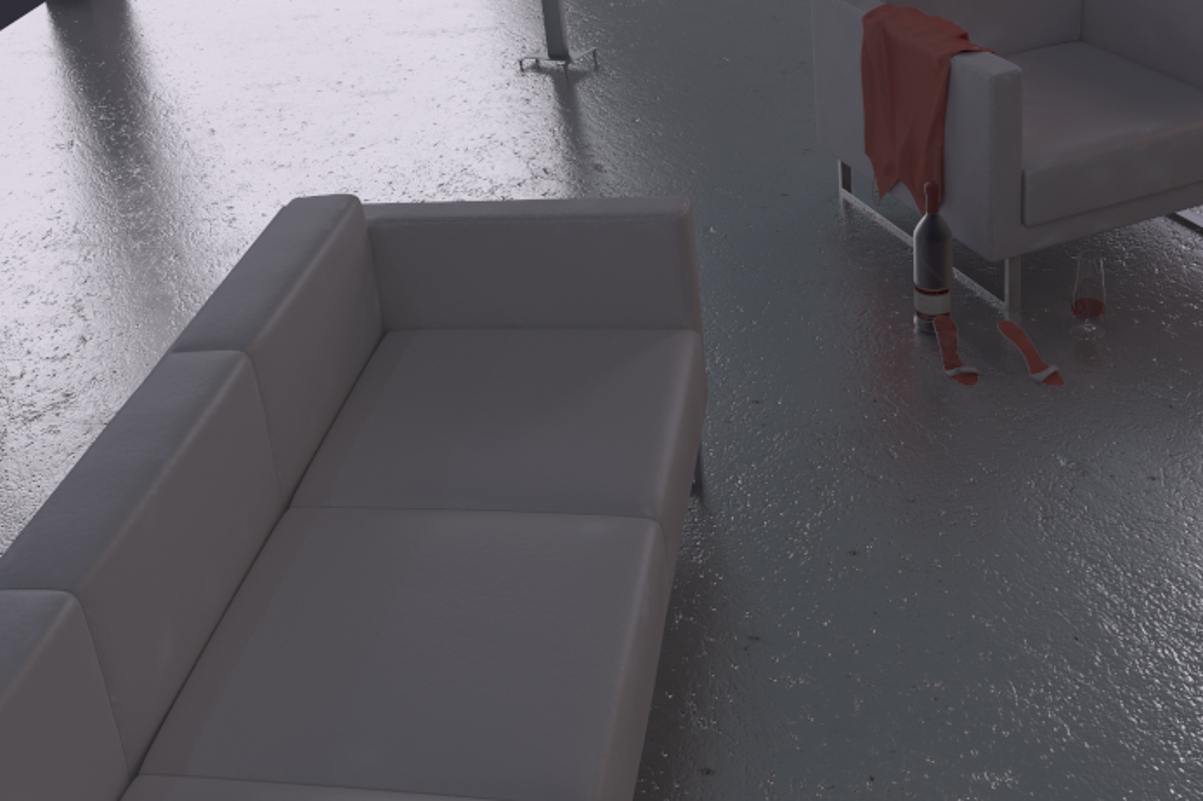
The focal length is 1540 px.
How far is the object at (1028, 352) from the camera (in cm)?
400.2
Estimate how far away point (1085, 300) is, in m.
4.051
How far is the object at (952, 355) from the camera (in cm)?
405.7
